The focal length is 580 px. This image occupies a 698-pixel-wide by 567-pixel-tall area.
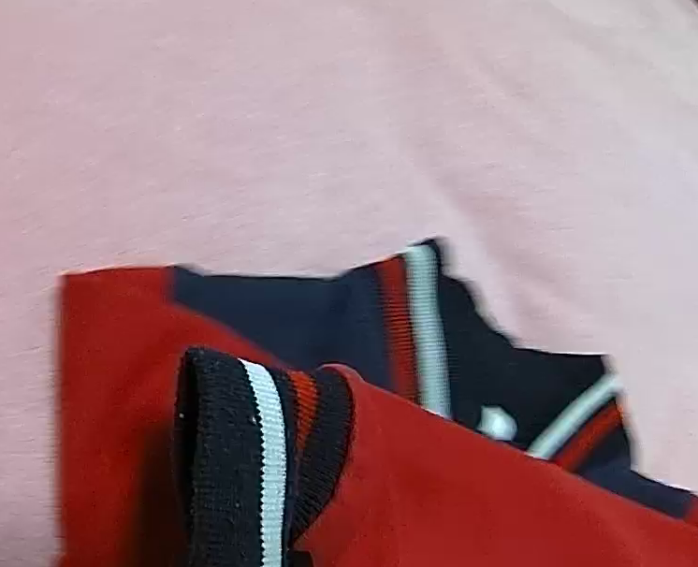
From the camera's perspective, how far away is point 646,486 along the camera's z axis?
9.39 inches

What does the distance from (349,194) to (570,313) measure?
0.408ft

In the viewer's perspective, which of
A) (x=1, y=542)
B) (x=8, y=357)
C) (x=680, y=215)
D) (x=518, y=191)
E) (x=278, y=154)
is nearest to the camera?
(x=1, y=542)

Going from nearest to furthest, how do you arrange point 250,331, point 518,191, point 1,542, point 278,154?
point 1,542 < point 250,331 < point 278,154 < point 518,191

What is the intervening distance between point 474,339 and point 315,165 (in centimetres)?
9.2

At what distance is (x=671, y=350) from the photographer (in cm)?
31.3

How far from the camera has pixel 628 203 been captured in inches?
13.98

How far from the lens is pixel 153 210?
7.43 inches

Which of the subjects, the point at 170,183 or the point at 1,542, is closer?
the point at 1,542

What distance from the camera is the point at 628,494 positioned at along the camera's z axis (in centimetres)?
22.9

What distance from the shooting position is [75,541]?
12.5cm

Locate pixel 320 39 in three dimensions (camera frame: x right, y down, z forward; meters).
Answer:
(-0.009, -0.124, 0.275)

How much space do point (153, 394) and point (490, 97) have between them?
0.264m

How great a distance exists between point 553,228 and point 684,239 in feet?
0.570

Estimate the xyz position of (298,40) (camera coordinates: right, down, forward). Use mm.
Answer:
(-19, -121, 267)

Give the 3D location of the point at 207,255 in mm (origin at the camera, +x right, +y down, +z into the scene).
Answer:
(-47, -10, 190)

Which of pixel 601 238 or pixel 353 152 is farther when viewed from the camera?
pixel 601 238

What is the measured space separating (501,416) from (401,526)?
8.6cm

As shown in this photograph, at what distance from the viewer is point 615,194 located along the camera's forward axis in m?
0.351

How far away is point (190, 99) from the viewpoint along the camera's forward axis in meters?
0.219

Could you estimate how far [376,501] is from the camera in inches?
5.26

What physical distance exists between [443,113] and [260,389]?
22.0 centimetres
